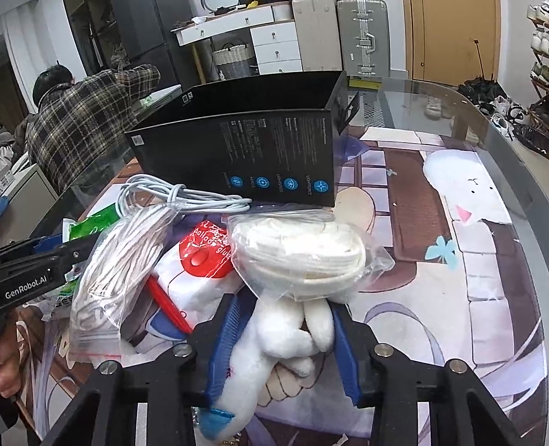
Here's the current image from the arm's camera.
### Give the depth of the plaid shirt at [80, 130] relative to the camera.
about 598 millimetres

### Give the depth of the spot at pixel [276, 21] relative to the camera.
about 1446 millimetres

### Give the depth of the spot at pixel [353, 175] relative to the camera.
about 208 millimetres

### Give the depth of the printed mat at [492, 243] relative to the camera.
about 134 millimetres

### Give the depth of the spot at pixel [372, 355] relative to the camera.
about 70 millimetres

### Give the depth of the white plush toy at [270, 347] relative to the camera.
about 91 millimetres

